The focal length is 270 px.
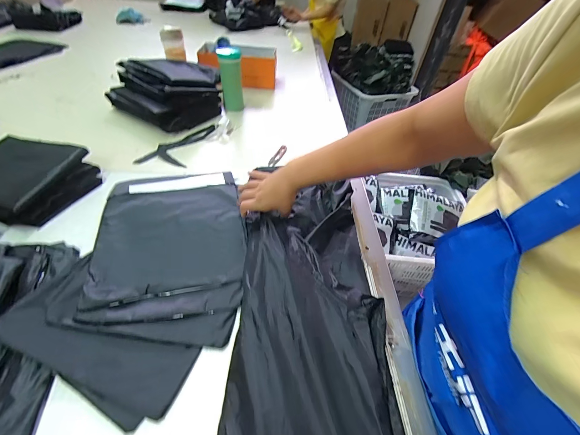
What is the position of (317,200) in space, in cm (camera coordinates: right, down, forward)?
(6.2, -3.8, 61.1)

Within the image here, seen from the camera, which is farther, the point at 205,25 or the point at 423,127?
the point at 205,25

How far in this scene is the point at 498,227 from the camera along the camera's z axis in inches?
7.82

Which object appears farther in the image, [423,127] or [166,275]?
[166,275]

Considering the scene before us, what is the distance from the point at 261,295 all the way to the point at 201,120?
2.267 feet

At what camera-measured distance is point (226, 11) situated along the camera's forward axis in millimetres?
1670

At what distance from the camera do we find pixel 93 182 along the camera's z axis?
2.060 ft

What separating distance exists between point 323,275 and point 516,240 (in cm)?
29.9

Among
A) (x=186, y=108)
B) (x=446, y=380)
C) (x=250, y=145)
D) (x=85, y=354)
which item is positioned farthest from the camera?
(x=250, y=145)

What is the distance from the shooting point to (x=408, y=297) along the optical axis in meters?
1.385

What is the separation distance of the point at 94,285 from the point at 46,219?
23.6 centimetres

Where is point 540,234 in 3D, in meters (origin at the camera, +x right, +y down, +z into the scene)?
(0.161, 0.011, 0.172)

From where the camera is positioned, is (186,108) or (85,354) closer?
(85,354)

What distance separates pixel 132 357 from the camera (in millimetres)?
386

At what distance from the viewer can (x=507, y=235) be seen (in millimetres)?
190

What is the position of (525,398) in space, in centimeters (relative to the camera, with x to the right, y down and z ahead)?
(13.6, 10.4, 15.4)

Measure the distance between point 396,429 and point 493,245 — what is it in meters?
0.282

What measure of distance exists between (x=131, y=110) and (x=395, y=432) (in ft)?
3.277

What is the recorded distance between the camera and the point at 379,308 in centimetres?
41.5

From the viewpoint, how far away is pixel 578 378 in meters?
0.151

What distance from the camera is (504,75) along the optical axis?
0.756 feet

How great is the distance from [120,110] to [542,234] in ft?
3.437

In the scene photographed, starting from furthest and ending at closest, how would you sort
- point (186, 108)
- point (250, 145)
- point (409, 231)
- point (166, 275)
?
point (409, 231), point (250, 145), point (186, 108), point (166, 275)
